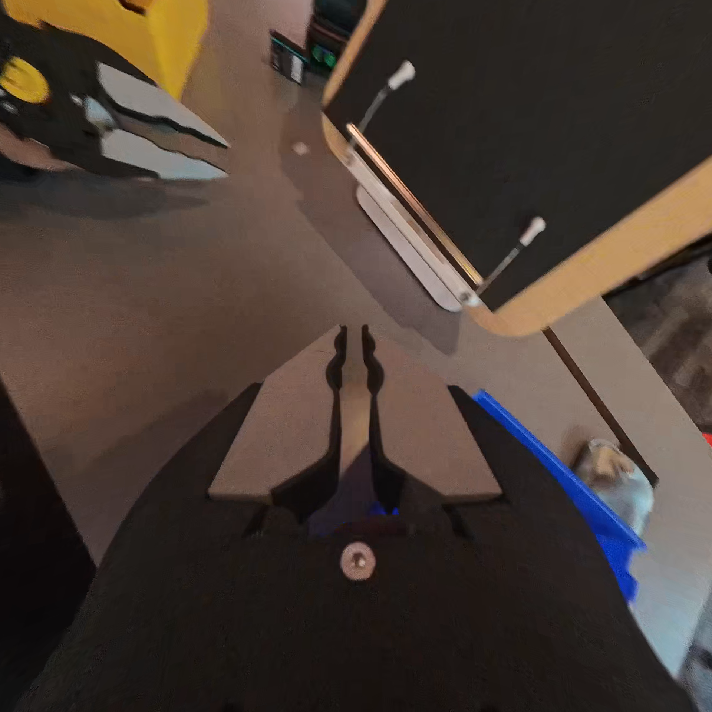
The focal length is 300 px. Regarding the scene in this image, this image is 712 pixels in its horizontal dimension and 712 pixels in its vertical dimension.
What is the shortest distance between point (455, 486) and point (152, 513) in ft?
0.208

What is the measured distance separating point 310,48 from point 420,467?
614 mm

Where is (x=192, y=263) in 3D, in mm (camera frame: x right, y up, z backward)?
(-181, 102, -330)

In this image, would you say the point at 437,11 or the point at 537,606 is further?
the point at 437,11

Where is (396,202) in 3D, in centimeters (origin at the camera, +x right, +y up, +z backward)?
(4.3, 16.4, -31.9)

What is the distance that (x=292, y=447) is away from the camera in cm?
7.4

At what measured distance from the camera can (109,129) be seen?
27.1 cm

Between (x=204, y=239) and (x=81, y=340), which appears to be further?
(x=204, y=239)

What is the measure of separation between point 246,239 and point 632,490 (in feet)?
1.948

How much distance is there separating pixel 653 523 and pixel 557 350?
26.9 cm

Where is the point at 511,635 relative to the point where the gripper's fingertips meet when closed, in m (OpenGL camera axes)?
(0.023, -0.053, 0.111)

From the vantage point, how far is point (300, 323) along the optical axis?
0.349m

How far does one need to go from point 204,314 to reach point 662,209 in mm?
423

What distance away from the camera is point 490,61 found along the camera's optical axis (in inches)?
10.00

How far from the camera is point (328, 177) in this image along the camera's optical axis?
0.422m

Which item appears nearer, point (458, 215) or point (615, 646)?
point (615, 646)

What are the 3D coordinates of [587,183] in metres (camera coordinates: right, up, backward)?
(0.197, 0.147, -0.255)

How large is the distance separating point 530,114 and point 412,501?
33.3 centimetres

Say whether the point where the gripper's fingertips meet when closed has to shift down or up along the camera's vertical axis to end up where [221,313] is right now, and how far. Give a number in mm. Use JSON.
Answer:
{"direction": "up", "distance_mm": 32}

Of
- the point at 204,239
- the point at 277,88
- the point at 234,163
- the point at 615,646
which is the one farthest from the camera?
the point at 277,88

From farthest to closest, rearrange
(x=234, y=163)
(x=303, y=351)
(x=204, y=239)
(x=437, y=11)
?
(x=234, y=163) → (x=204, y=239) → (x=437, y=11) → (x=303, y=351)

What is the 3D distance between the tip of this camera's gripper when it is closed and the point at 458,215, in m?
0.225

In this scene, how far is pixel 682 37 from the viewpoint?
8.24 inches

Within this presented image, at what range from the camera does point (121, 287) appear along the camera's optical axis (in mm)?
302

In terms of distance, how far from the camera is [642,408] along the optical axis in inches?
18.93

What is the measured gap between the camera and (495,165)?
0.911ft

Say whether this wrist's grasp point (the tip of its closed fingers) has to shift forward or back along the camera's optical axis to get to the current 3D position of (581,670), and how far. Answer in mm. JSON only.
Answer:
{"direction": "back", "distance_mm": 114}
